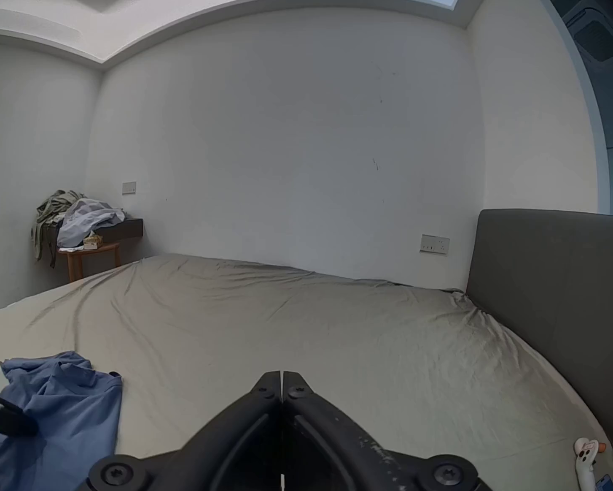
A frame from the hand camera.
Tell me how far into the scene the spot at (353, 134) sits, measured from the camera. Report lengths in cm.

Around 124.3 centimetres.

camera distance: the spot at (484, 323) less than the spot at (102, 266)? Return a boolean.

True

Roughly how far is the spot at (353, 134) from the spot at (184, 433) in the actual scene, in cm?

Around 141.7 centimetres.

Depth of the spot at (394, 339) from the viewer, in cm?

Around 66.3 centimetres.

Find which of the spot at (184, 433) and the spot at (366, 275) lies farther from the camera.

The spot at (366, 275).

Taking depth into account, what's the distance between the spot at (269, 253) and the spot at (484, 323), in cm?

Around 117.9 centimetres.

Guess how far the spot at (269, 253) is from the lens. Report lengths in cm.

Around 139.7 centimetres.

